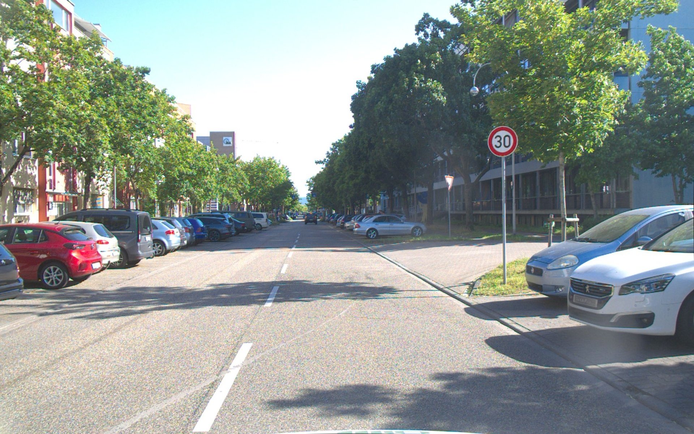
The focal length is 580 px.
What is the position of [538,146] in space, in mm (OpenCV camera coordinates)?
(4210, -1440, 13227)

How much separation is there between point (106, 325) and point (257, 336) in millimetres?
2913

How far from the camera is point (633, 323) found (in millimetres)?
6546

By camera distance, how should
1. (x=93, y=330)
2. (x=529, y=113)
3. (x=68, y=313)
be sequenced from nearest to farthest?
(x=93, y=330) < (x=68, y=313) < (x=529, y=113)

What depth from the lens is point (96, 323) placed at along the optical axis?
29.7ft

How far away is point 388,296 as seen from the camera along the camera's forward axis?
37.7 feet

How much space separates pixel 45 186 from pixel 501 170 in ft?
122

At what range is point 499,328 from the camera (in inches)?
321

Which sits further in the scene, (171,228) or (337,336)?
(171,228)

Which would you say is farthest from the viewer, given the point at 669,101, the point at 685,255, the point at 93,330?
the point at 669,101

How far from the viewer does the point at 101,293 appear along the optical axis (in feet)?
42.5

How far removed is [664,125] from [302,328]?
26.4 metres

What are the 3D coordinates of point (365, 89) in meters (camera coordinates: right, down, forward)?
(0.89, -7.83, 38.82)

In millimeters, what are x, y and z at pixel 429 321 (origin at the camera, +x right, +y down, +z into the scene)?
(1146, 1532, 8690)

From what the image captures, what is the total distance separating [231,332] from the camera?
802 centimetres

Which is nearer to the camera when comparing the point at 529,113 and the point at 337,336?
the point at 337,336

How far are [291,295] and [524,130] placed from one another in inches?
263

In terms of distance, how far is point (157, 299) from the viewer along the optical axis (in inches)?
457

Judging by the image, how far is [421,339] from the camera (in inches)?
291

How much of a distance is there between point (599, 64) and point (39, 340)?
12.1 m

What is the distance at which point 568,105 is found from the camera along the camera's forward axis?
1307 centimetres

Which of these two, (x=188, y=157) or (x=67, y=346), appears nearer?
(x=67, y=346)

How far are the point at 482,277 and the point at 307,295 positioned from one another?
3.87m
